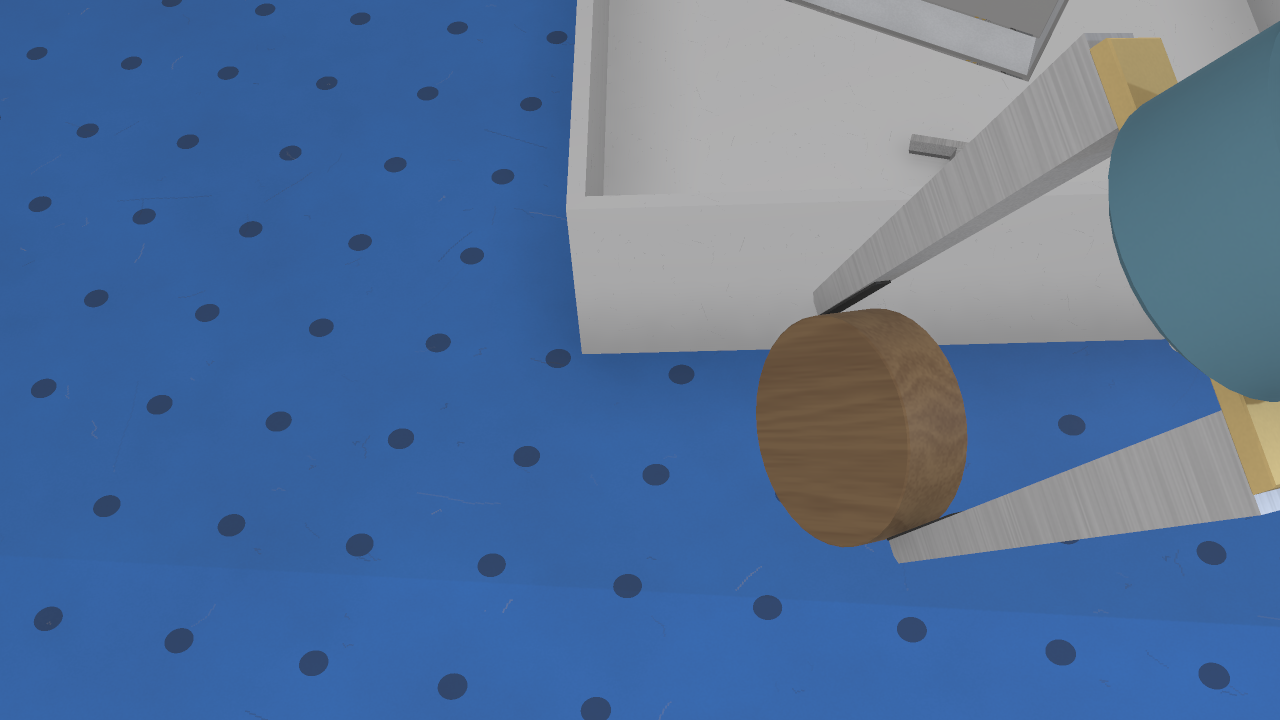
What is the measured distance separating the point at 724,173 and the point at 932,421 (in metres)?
0.280

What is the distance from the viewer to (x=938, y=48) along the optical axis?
634 mm

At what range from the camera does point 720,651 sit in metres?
0.525

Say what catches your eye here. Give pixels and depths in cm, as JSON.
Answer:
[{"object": "cylinder", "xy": [860, 426], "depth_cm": 41.9}]

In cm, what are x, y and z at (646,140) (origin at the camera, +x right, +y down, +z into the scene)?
(0.3, -9.3, 68.6)

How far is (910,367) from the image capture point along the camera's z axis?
0.411m

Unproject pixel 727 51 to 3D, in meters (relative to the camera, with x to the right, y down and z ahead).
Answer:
(0.039, -0.137, 0.723)

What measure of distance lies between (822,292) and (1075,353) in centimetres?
20.0

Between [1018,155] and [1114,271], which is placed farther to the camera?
[1114,271]

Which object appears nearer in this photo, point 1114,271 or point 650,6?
point 1114,271

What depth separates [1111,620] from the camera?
526 millimetres

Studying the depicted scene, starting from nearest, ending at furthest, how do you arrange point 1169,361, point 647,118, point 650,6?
point 1169,361, point 647,118, point 650,6

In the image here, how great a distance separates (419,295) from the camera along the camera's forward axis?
2.088ft

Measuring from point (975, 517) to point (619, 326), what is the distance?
0.749 ft

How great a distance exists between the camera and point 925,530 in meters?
0.413

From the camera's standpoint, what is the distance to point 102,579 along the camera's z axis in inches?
21.84

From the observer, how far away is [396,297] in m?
0.636

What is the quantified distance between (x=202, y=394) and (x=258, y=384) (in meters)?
0.021
